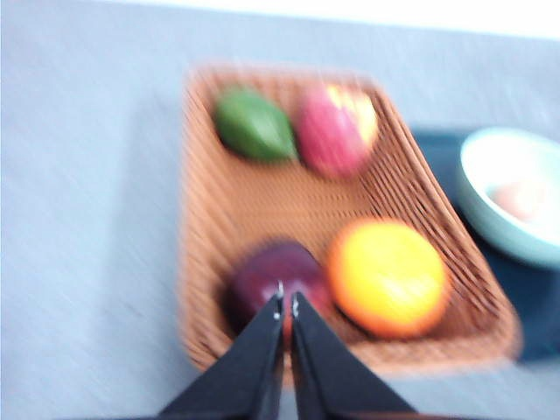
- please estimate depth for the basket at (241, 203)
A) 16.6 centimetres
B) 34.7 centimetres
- B
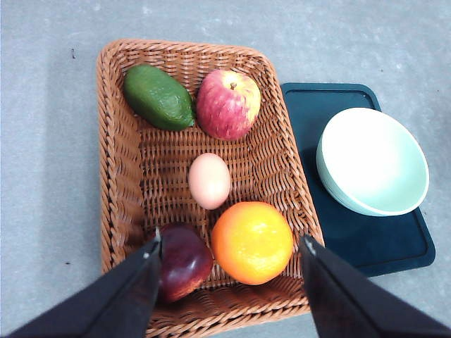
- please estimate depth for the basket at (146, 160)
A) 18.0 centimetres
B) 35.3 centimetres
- B
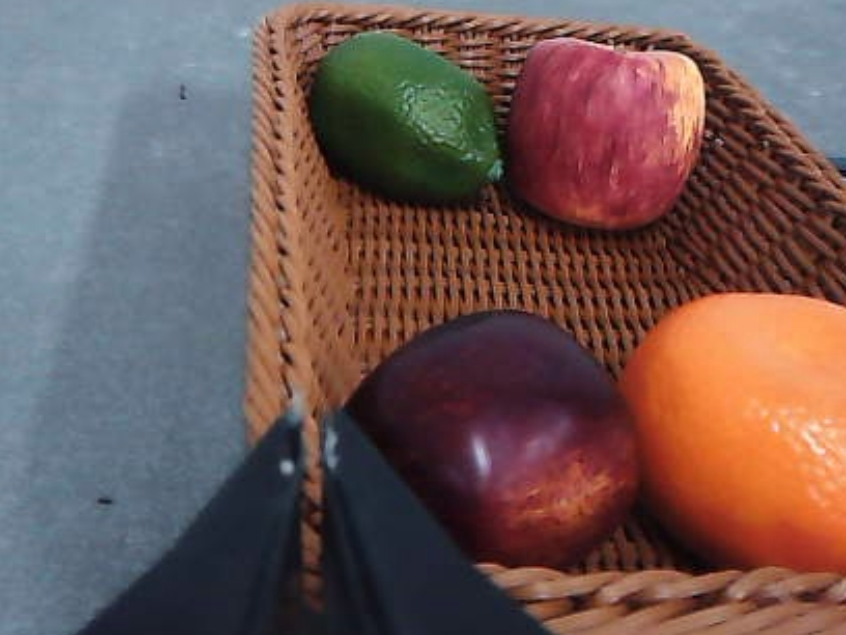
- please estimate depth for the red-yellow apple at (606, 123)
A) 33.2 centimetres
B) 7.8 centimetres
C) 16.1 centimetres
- A
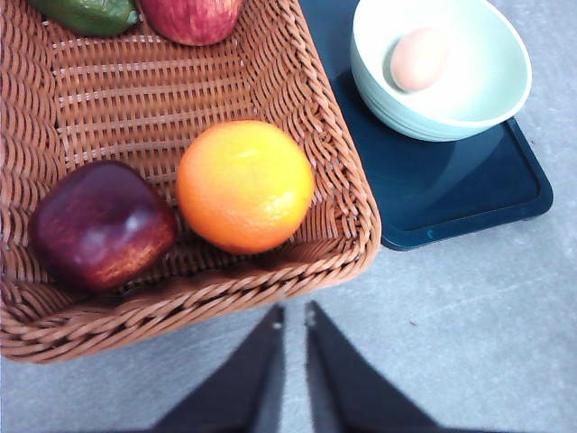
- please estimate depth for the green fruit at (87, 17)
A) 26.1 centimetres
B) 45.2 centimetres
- A
